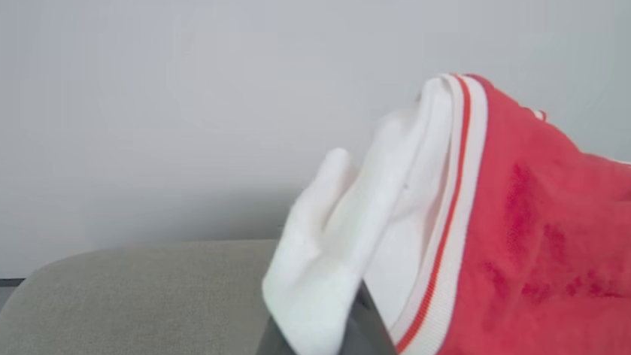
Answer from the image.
Q1. What's the camera's distance to the spot at [72, 299] in millimeters? Format: JSON
A1. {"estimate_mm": 366}

Q2. What depth would a depth sensor at the camera report for the spot at [158, 286] in millimeters? Format: JSON
A2. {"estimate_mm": 371}

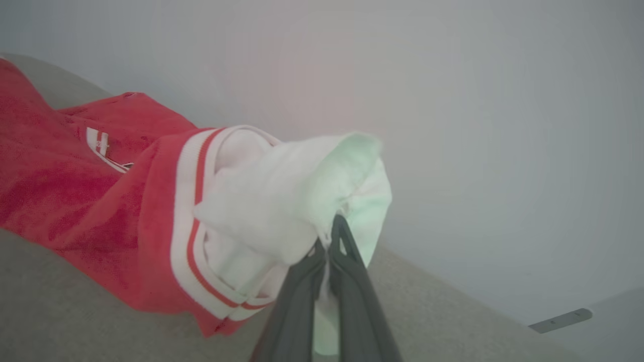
Q3. What's the camera's distance to the spot at [485, 284] in millimeters? Format: JSON
A3. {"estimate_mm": 385}

Q4. What depth would a depth sensor at the camera report for the spot at [529, 291] in millimeters? Format: JSON
A4. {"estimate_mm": 366}

